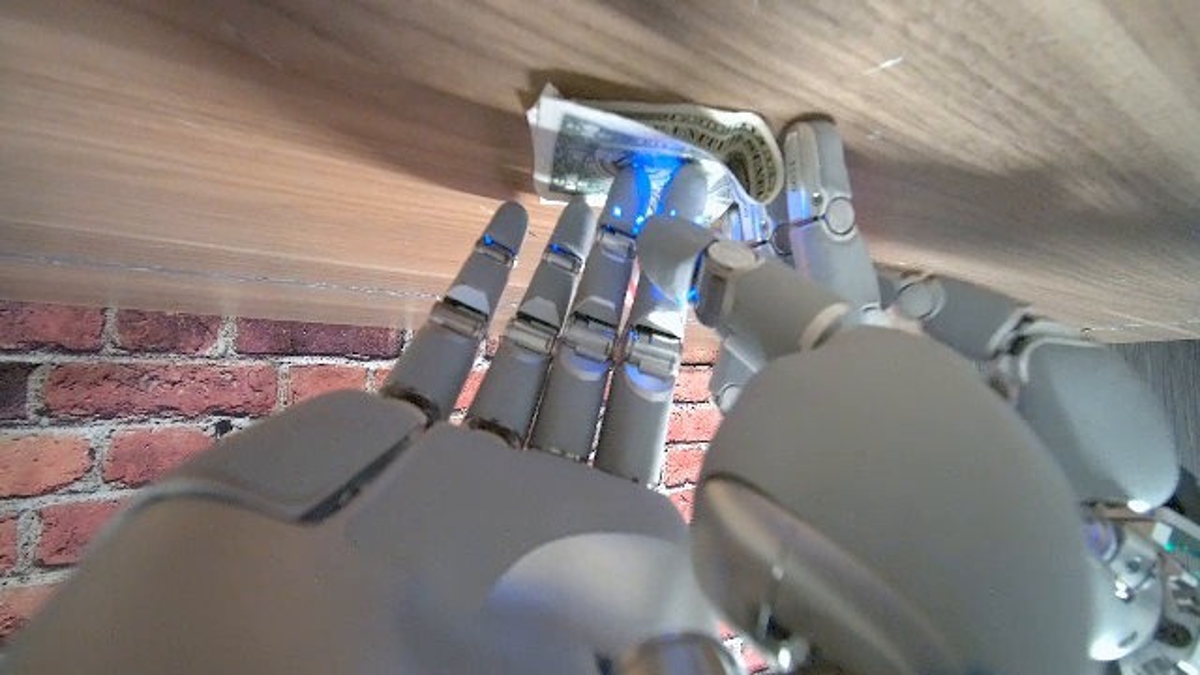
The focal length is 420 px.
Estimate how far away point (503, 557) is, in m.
0.06
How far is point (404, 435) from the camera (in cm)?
7.2
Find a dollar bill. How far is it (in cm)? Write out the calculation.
Pixel: (593, 134)
Edge pixels: (534, 146), (783, 181)
Size in pixels = √((783 − 534)² + (181 − 146)²) = 251 px
Real size ≈ 7.0 cm
Distance from the camera = focal length × real size / size in pixels = 420 × 7.0 / 251 = 11.7 cm
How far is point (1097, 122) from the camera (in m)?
0.11
